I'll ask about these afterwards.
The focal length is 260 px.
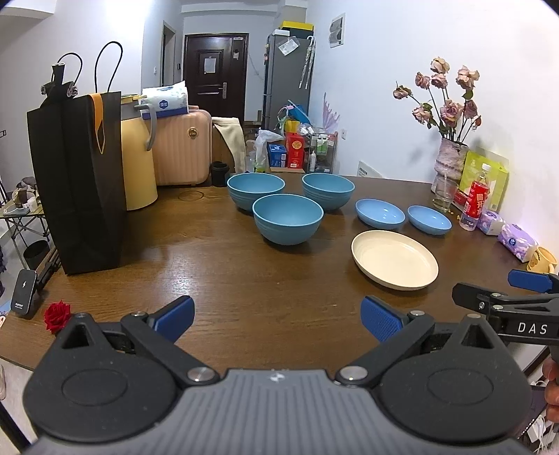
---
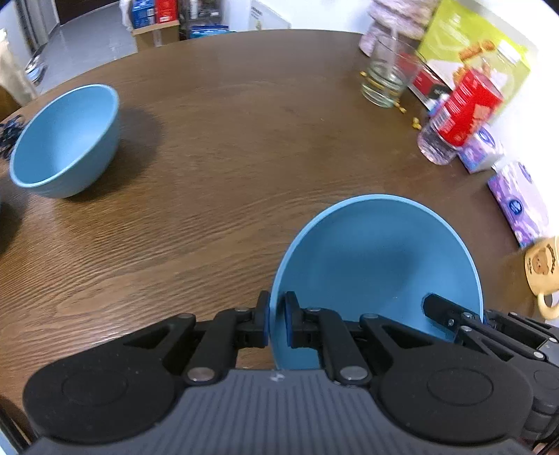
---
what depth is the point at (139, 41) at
116.4 cm
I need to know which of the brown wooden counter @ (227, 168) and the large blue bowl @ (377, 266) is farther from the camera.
The brown wooden counter
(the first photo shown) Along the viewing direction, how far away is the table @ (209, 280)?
44.9 cm
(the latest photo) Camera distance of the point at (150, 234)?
23.5 cm
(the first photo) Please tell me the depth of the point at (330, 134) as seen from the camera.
230.3 cm
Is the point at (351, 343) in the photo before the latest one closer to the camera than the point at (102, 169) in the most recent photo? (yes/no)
No
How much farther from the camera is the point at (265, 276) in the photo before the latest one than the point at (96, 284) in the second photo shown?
26.6 cm
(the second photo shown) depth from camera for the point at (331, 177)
29.5 cm
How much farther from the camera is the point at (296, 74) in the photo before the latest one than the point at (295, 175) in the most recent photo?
255.9 cm
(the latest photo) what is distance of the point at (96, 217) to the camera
23.1 cm
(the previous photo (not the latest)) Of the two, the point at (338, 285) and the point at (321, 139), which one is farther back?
The point at (321, 139)
